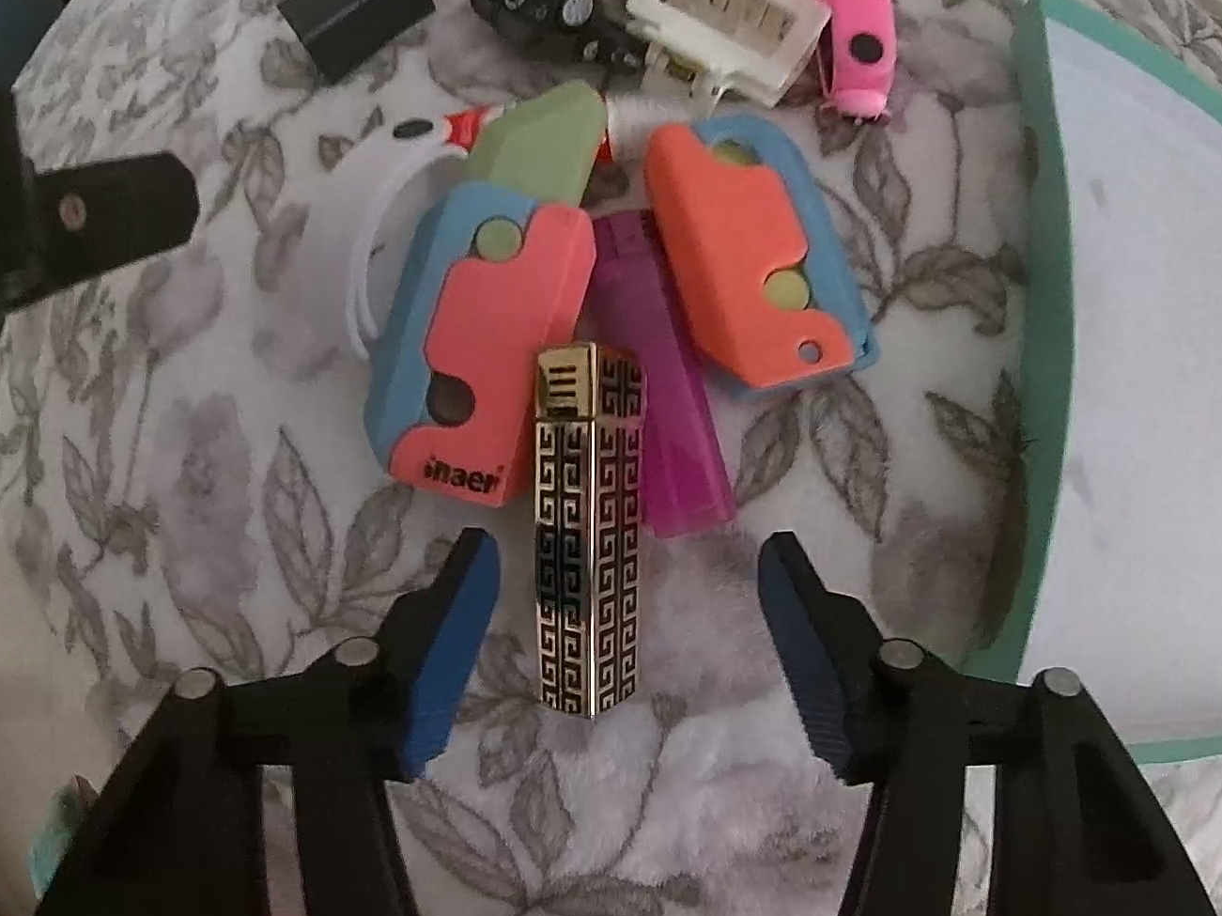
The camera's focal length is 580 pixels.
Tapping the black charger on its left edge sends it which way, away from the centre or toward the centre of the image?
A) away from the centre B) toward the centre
B) toward the centre
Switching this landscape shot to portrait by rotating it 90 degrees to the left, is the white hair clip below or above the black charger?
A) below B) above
B) above
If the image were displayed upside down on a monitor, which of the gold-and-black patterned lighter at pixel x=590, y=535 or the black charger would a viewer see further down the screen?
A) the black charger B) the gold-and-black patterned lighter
A) the black charger
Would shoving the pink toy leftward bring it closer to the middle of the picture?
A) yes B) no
A) yes
